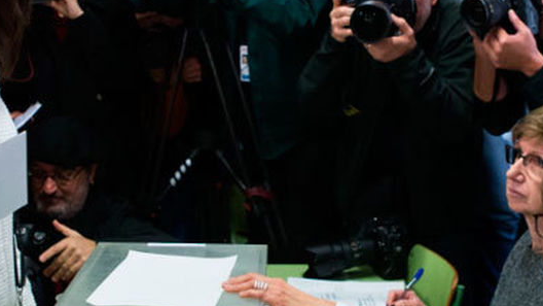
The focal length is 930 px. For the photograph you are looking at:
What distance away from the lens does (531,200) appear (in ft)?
5.60

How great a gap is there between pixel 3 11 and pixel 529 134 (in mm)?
998

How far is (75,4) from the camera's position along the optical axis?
249cm

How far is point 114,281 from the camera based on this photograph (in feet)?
4.53

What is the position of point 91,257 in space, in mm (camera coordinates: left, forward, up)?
(286, 1492, -164)

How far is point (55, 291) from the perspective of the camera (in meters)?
2.26

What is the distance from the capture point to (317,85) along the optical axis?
2.44 metres

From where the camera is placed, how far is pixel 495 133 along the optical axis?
7.34ft

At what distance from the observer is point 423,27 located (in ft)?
7.92

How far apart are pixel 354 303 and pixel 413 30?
0.73 meters

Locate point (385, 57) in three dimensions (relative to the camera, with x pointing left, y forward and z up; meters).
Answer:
(-0.27, 2.20, 0.23)

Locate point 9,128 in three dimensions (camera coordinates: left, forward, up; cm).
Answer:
(47, 168, 5)

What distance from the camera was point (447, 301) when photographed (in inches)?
72.9

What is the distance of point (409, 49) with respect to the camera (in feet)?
7.20
